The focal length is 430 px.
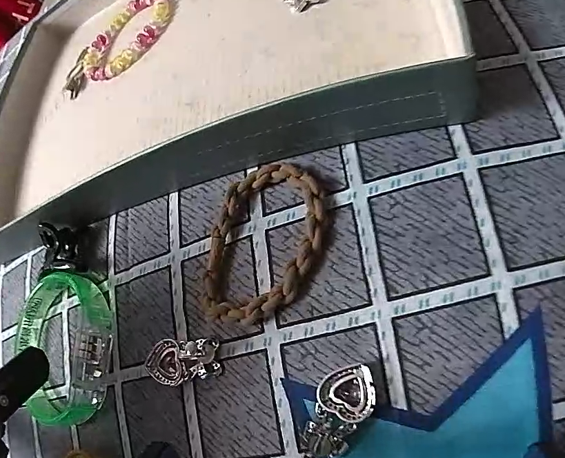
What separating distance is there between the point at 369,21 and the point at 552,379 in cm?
16.2

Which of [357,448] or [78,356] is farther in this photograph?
[78,356]

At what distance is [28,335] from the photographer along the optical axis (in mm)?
200

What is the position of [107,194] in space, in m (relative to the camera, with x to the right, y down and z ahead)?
(-0.077, -0.018, 0.178)

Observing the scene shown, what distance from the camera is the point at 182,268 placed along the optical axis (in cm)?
17.1

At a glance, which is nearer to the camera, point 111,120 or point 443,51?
point 443,51

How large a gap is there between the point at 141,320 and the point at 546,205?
0.531ft

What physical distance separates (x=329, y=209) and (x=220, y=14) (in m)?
0.14

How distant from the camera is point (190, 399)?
15.1 cm

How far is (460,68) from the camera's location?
11.4cm

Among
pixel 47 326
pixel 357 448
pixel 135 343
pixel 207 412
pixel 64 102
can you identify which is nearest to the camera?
pixel 357 448

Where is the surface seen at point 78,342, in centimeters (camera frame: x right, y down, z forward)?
(-9.9, 4.8, 18.2)

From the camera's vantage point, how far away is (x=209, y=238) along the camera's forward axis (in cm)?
17.0

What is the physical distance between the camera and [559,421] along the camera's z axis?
0.10 meters

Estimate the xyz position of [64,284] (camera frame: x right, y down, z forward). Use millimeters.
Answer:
(-113, 22, 198)

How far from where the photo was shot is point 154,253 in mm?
180

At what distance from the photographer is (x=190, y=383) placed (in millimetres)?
153

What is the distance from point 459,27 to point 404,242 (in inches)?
3.00

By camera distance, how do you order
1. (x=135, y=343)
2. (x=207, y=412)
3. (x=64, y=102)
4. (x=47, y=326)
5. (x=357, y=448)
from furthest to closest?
(x=64, y=102)
(x=47, y=326)
(x=135, y=343)
(x=207, y=412)
(x=357, y=448)

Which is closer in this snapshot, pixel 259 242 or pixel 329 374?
pixel 329 374

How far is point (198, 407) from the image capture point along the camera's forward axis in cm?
14.8

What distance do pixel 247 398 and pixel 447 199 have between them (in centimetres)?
9.8
